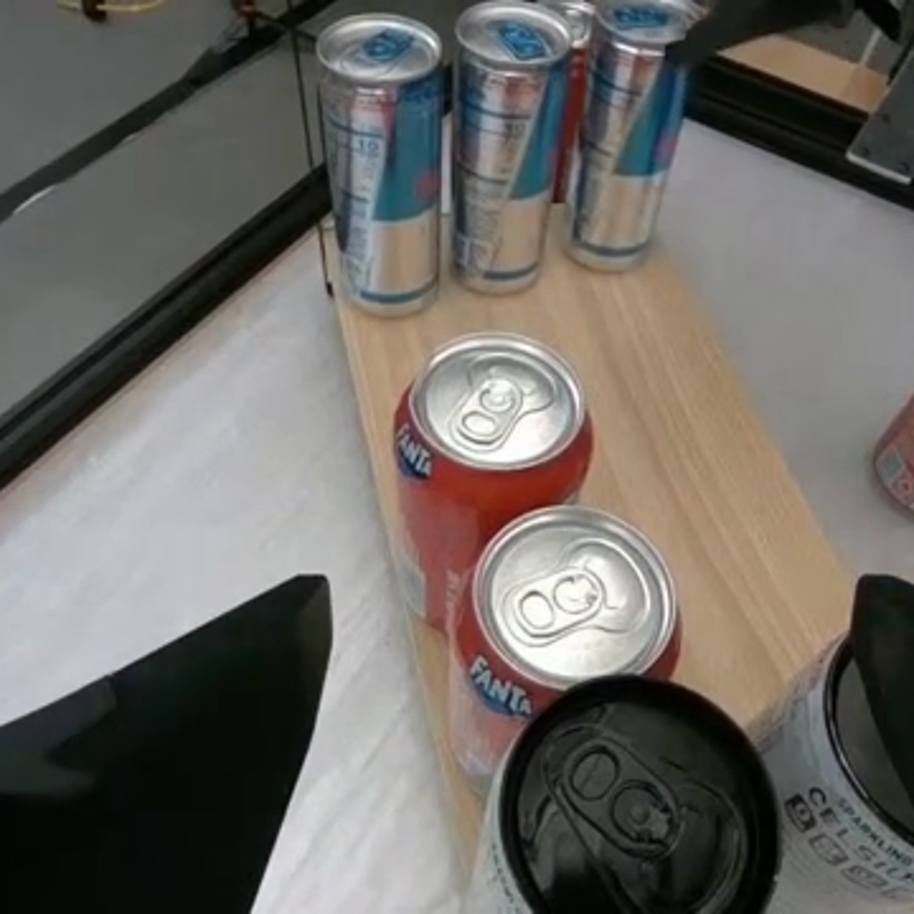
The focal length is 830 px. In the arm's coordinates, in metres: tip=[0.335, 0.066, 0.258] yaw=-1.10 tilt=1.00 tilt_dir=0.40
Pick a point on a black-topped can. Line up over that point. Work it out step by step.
Black-topped can: pixel (630, 826)
Spot straight below the gripper: (529, 758)
Gap right in the picture ≈ 0.019 m
Gap up in the picture ≈ -0.012 m
Picture right, in the arm's axes = (cos(yaw), sin(yaw)) = (cos(-1.10), sin(-1.10)) = (0.454, -0.891)
Picture up, in the arm's axes = (-sin(yaw), cos(yaw)) = (0.891, 0.454)
Move = gap right × picture right + gap up × picture up = 0.019 × (0.454, -0.891) + (-0.012) × (0.891, 0.454) = (-0.002, -0.022) m
Target = tip + move = (0.335, 0.066) + (-0.002, -0.022) = (0.333, 0.044) m
Length of the move = √((-0.002)² + (-0.022)²) = 0.022 m
Lined up already (within 0.02 m)? 0.022 ≥ 0.02, so no
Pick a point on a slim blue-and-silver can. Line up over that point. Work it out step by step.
Slim blue-and-silver can: pixel (382, 87)
Spot straight below the gripper: (529, 758)
Gap right in the picture ≈ -0.053 m
Gap up in the picture ≈ 0.271 m
Picture right, in the arm's axes = (cos(yaw), sin(yaw)) = (cos(-1.10), sin(-1.10)) = (0.454, -0.891)
Picture up, in the arm's axes = (-sin(yaw), cos(yaw)) = (0.891, 0.454)
Move = gap right × picture right + gap up × picture up = -0.053 × (0.454, -0.891) + 0.271 × (0.891, 0.454) = (0.217, 0.170) m
Target = tip + move = (0.335, 0.066) + (0.217, 0.170) = (0.552, 0.236) m
Length of the move = √(0.217² + 0.170²) = 0.276 m
Lined up already (within 0.02 m)? 0.276 ≥ 0.02, so no
